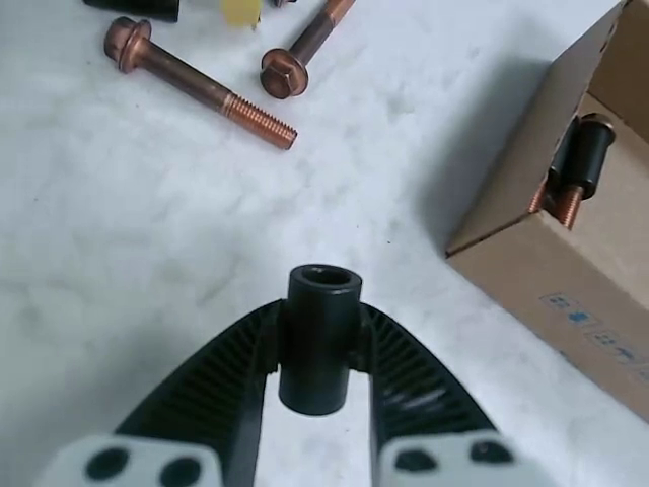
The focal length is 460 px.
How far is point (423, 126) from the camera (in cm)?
20.3
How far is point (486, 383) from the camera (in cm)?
17.5
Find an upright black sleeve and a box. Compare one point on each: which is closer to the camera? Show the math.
Upright black sleeve: pixel (319, 294), depth ≈ 11.1 cm
Box: pixel (527, 264), depth ≈ 15.7 cm
Comparison: 11.1 < 15.7
Closer to the camera: upright black sleeve
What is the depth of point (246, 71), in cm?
18.2
